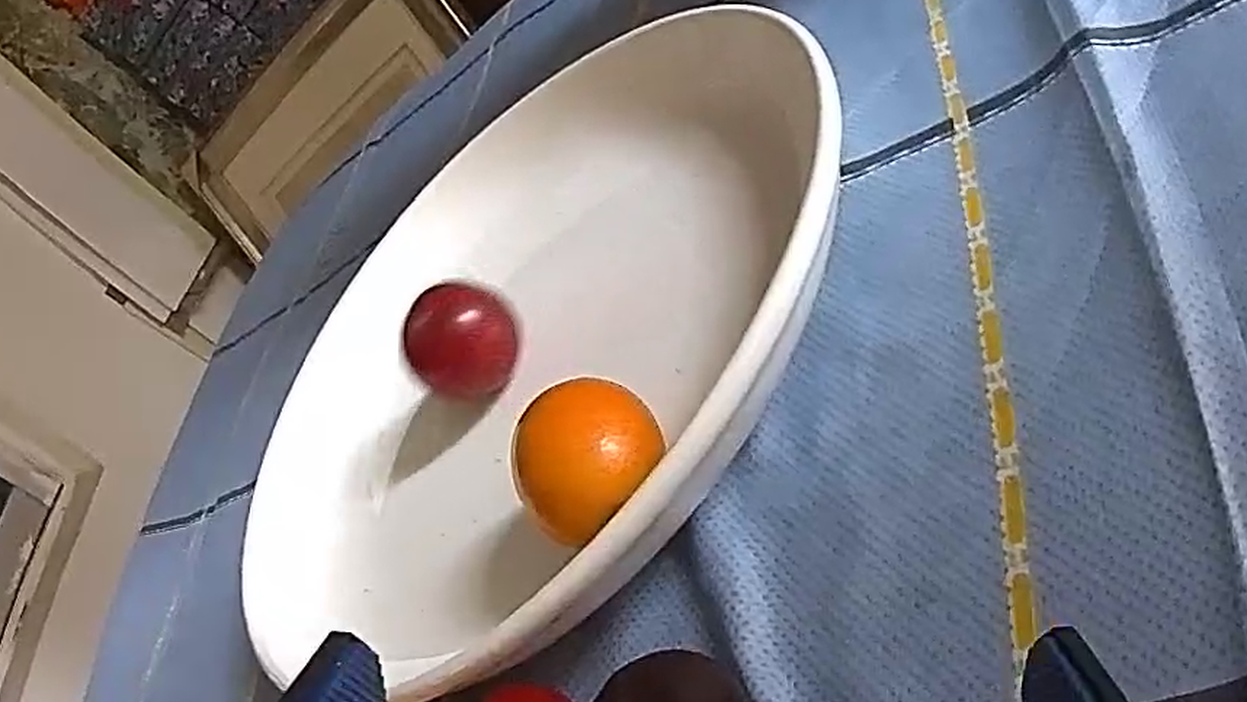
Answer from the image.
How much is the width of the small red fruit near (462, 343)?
Just about 1.5 inches.
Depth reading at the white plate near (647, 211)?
Estimated at 11.6 inches.
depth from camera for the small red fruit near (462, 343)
Looks like 10.7 inches.
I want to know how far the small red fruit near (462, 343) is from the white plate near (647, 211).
It's about 3.0 inches.
